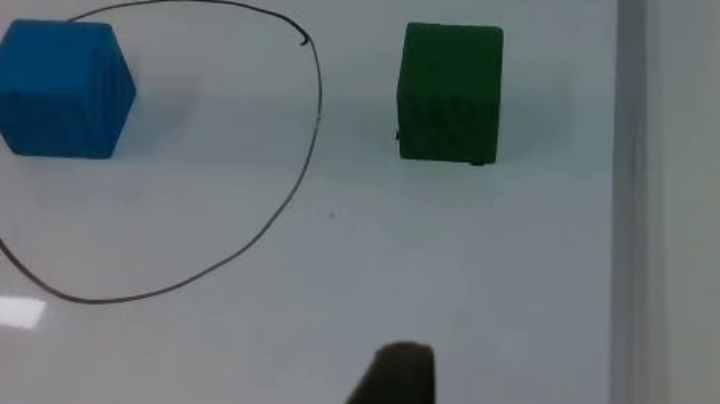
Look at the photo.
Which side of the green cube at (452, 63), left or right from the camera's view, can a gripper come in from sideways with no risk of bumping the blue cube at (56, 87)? right
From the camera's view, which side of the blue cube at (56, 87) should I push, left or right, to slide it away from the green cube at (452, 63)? right
